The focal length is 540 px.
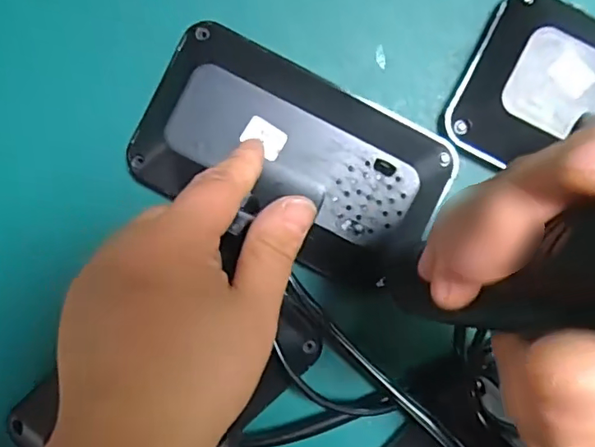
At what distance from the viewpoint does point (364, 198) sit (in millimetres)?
274

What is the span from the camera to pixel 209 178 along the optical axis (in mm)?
231

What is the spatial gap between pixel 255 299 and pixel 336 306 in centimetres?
8.0

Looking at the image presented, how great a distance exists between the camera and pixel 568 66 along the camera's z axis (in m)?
0.271

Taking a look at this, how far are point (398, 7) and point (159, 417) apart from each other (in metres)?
0.245

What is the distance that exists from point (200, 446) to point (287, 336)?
0.320ft

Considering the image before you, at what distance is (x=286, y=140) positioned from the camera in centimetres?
27.2

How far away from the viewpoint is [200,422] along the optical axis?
19.6 centimetres

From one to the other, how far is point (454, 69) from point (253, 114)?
0.115 metres

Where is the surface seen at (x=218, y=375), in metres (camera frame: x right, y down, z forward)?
(-0.030, 0.057, 0.203)

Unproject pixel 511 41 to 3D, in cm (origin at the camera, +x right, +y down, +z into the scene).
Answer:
(11.0, -9.3, 27.9)

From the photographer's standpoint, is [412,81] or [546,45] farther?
[412,81]

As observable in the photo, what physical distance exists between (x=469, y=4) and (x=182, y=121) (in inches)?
6.69

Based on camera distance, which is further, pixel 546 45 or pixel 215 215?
pixel 546 45

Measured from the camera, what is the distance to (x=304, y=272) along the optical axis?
281mm

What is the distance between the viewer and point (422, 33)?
11.86 inches

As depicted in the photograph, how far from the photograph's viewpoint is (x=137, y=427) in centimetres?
18.8

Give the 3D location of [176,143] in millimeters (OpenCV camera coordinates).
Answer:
(-60, -40, 270)

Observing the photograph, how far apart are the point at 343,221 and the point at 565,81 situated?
0.428 ft

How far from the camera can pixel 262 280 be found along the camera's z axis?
22.0 cm

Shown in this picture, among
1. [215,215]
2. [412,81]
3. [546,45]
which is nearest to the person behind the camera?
[215,215]

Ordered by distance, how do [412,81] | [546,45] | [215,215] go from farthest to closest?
[412,81]
[546,45]
[215,215]

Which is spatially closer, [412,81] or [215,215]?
[215,215]
